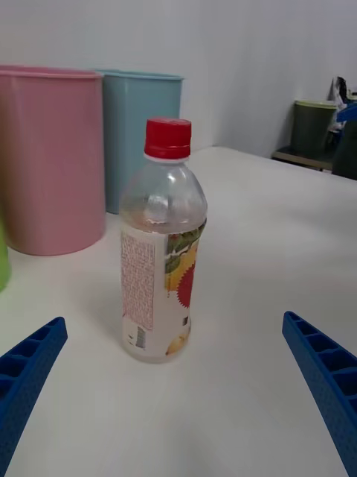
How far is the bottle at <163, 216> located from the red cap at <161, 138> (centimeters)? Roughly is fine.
5
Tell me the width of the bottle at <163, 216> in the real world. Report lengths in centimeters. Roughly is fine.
6
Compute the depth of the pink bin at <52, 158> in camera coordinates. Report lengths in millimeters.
339
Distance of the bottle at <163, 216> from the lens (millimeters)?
197
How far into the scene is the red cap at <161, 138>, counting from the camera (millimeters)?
184
